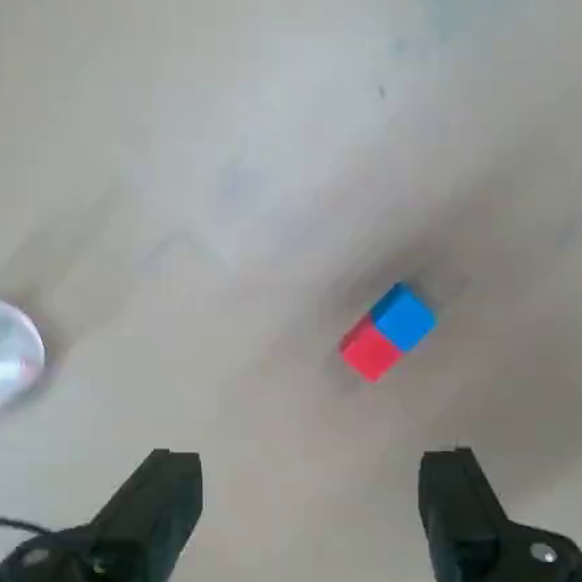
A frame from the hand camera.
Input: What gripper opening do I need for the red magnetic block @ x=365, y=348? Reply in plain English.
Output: It's about 4.1 cm across.
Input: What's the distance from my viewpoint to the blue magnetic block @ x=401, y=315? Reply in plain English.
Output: Maybe 38.5 cm.
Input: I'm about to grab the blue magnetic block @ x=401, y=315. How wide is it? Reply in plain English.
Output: About 4.3 cm, judging by the image.
